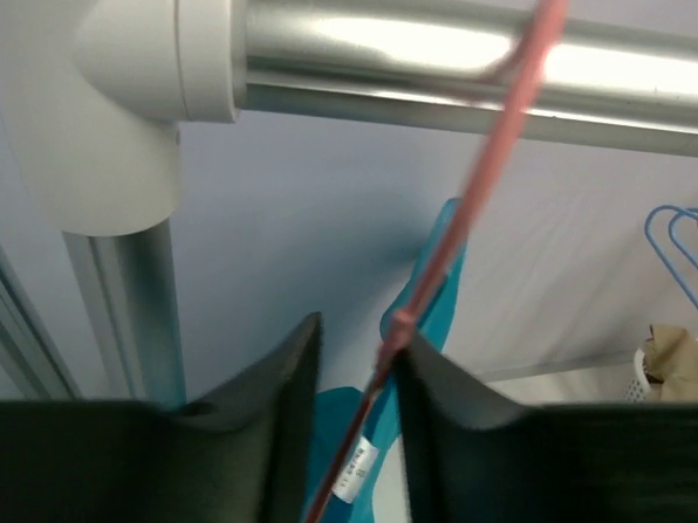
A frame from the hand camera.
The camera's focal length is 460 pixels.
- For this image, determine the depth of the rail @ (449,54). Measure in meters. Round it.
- About 0.07 m.
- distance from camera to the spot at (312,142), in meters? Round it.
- It's about 0.35 m away.
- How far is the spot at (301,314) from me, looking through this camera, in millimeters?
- 491 mm, roughly.
